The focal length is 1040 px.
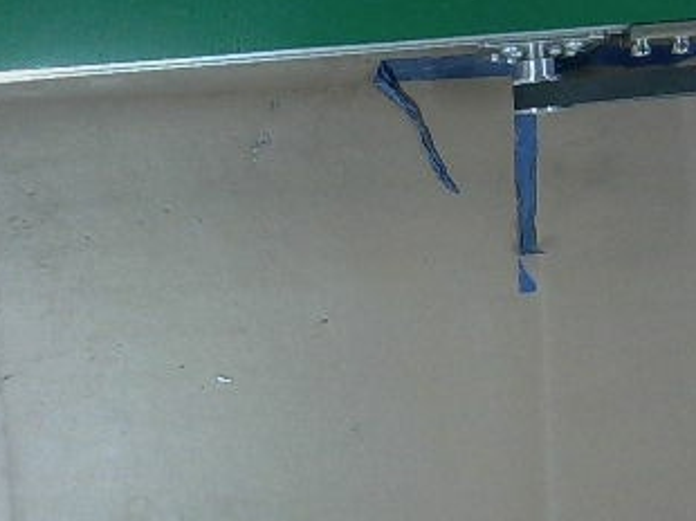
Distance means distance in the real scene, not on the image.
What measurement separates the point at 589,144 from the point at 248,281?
164mm

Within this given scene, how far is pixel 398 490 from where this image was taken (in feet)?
1.56

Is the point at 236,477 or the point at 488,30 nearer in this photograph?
the point at 488,30

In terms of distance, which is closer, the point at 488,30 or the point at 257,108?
the point at 488,30

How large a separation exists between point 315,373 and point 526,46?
177mm

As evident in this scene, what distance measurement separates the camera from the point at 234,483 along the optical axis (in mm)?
483

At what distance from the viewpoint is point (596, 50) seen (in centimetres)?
40.7

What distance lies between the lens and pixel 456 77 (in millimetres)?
459

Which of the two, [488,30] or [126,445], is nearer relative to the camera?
[488,30]

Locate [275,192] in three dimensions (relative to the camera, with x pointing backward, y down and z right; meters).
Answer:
(-0.471, -0.031, -0.032)

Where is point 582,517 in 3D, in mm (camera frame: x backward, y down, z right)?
(-469, 117, 107)

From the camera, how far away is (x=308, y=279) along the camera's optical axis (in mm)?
473

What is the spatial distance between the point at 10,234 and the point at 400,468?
0.21m

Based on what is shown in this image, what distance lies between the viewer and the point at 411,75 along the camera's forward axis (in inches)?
18.15

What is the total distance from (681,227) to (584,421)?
97mm

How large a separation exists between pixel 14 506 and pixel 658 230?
320 mm

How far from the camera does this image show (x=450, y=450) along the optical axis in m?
0.47

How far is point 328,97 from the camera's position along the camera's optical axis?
0.47 metres

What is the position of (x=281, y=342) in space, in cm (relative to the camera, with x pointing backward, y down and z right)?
(-47.6, 3.7, -3.0)

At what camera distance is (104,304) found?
0.48 metres

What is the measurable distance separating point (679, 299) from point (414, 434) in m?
0.13
